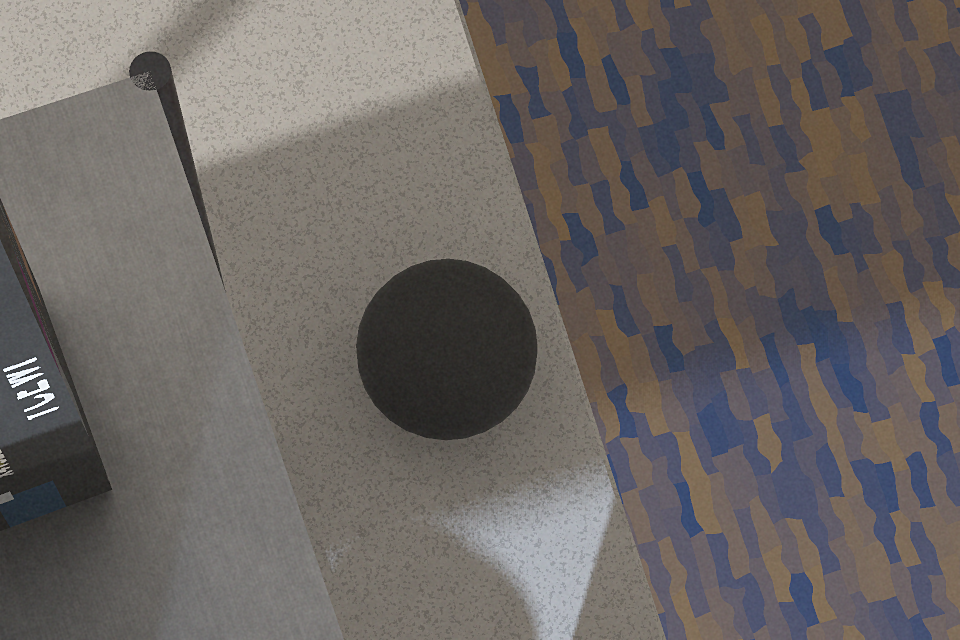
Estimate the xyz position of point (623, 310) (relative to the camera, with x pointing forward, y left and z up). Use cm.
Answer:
(216.6, -9.4, 0.6)

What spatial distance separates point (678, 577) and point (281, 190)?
896mm

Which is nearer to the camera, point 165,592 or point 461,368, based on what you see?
point 165,592

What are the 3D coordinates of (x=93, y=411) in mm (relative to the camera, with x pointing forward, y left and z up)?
(825, 96, -23)

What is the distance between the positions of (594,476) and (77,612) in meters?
0.451

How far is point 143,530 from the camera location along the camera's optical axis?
0.816 meters

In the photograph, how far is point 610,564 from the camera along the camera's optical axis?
1.229 metres

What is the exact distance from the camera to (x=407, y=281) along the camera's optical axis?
47.26 inches

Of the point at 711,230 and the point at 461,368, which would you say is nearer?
the point at 461,368

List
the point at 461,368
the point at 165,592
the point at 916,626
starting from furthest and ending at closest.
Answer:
1. the point at 916,626
2. the point at 461,368
3. the point at 165,592

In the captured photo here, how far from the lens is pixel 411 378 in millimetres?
1188

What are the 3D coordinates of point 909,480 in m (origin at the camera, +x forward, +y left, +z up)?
(2.134, -0.277, -0.103)

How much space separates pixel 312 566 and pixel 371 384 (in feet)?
1.284

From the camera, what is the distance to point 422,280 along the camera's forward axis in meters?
1.198

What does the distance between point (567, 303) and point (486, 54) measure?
0.181 meters

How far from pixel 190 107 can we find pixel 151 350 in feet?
1.508

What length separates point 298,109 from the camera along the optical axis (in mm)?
1279

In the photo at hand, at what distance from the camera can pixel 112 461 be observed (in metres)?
0.821

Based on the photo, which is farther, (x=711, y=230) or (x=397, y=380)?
(x=711, y=230)

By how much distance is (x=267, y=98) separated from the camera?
1.280m

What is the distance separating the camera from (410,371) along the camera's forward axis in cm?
118.8

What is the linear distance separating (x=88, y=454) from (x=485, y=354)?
418 mm

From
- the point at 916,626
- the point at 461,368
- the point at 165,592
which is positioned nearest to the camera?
the point at 165,592
